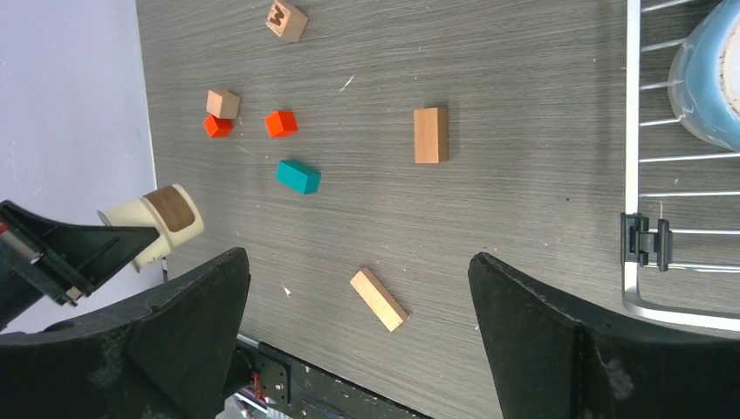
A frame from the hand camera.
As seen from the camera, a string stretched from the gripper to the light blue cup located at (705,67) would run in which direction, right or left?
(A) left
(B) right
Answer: B
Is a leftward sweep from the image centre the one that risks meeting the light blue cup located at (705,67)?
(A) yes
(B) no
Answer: B
